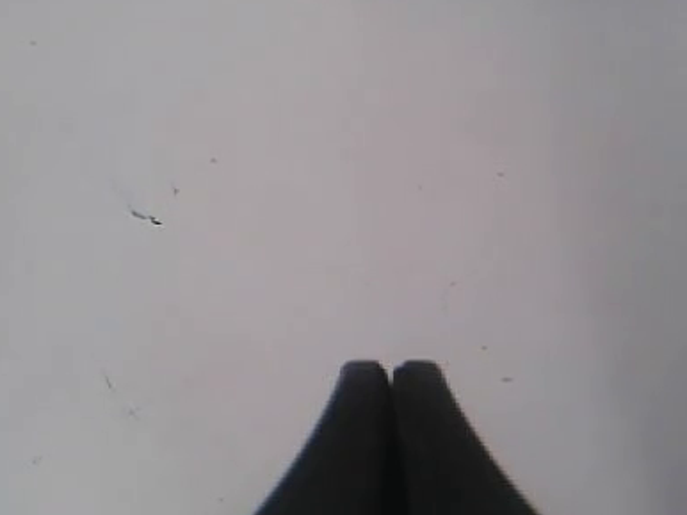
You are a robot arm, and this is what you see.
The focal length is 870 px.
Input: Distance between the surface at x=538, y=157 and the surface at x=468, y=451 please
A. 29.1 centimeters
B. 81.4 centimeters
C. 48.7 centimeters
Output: A
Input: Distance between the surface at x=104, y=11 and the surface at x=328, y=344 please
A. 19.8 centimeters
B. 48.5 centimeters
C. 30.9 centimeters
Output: A
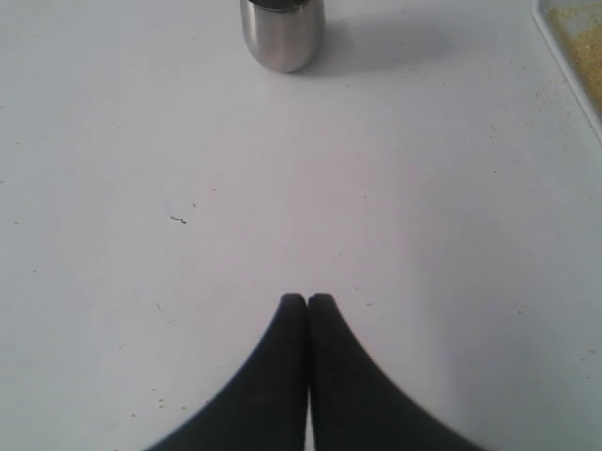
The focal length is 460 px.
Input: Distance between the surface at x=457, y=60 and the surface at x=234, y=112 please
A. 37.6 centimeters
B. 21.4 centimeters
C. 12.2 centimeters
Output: B
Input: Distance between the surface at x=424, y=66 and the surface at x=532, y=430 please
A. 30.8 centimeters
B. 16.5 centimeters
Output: A
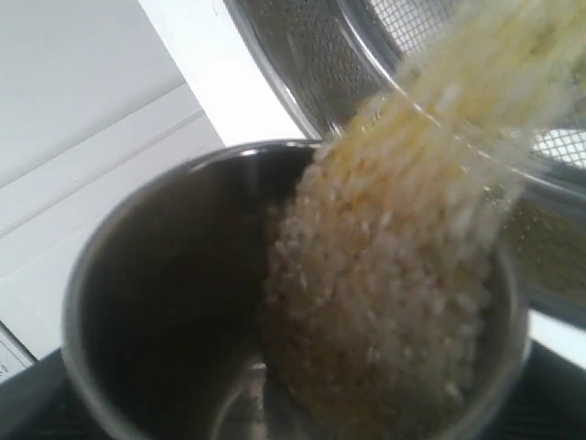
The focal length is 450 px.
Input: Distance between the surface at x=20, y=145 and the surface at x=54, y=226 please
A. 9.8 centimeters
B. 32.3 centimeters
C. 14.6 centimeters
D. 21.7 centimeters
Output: C
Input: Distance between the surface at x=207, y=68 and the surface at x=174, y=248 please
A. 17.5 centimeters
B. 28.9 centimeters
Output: B
